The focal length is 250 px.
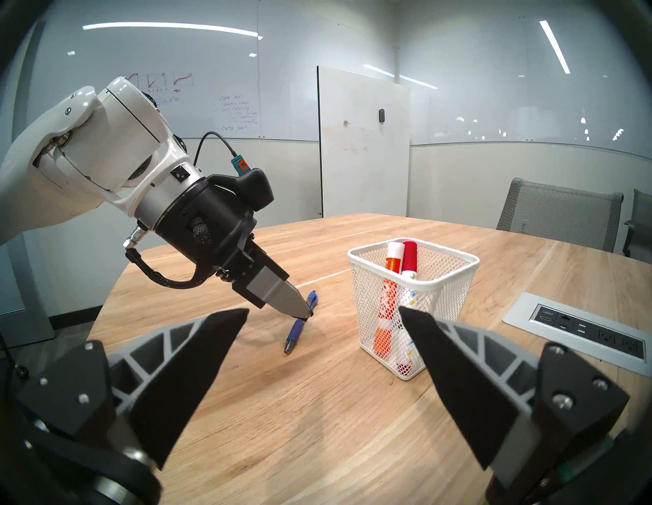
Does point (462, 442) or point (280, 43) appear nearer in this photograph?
point (462, 442)

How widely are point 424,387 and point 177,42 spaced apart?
2285 millimetres

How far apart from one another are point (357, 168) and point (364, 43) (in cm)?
139.5

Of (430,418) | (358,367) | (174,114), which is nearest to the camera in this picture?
(430,418)

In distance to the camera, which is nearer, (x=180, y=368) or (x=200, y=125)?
(x=180, y=368)

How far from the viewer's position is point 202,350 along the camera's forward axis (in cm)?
7.9

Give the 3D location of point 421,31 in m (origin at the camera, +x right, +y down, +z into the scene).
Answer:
(1.089, -2.363, 2.322)

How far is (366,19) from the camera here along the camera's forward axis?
2292mm

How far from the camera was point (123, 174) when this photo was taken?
18.9 cm

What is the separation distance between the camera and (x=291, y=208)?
2.300 metres

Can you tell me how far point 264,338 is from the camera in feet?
0.945

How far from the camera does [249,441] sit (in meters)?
0.166

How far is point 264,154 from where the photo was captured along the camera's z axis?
2042 mm

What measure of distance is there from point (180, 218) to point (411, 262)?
22.9cm

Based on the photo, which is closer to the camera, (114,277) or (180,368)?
(180,368)

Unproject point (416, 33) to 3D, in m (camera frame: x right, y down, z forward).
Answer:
(1.045, -2.373, 2.378)

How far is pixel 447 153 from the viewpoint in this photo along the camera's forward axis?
2488 mm

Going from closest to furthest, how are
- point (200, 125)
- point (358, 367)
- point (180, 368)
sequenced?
point (180, 368) → point (358, 367) → point (200, 125)

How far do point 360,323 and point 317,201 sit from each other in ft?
7.424

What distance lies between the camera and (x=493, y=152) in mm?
2125

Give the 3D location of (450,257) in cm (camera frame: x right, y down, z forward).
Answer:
(12.8, 1.2, 24.2)

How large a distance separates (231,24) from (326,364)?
2.389 metres

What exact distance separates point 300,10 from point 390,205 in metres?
2.074
